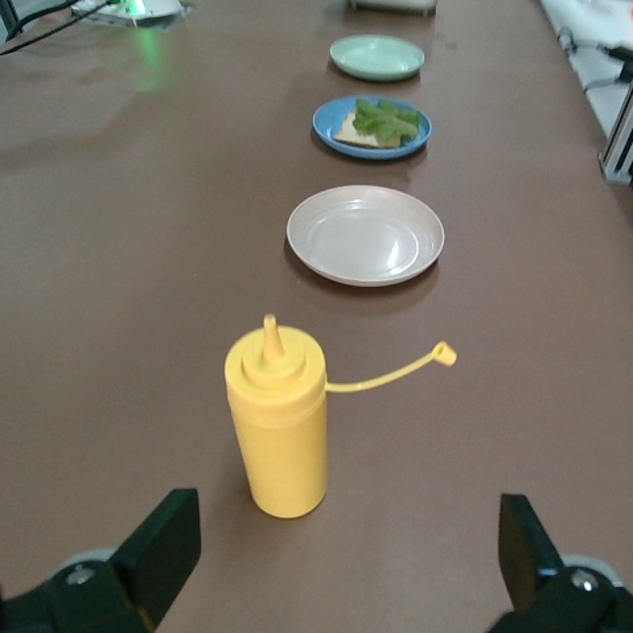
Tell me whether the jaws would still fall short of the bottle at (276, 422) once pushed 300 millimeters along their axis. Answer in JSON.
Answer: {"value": false}
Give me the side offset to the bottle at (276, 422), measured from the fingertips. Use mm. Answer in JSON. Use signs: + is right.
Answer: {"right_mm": -54}
